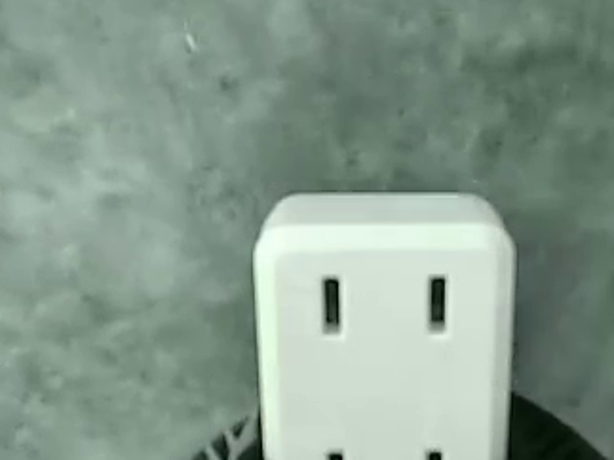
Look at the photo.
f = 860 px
A string stretched from the white outlet block at <383, 369> to the spot at <257, 149> would measure 38 millimeters.
Looking through the camera, the white outlet block at <383, 369> is about 98 millimeters away.
The spot at <563, 329> lies at a distance from the spot at <523, 175> of about 24 millimeters.
Along the viewing axis, the spot at <257, 149> lies beyond the spot at <360, 305> by 24 millimeters.
The range from the camera to the spot at <563, 329> is 125 millimeters.
As far as I can tell, the spot at <312, 303> is 97 millimeters from the camera.
A straight line from the spot at <312, 303> to the spot at <460, 287> would be 17 millimeters long.
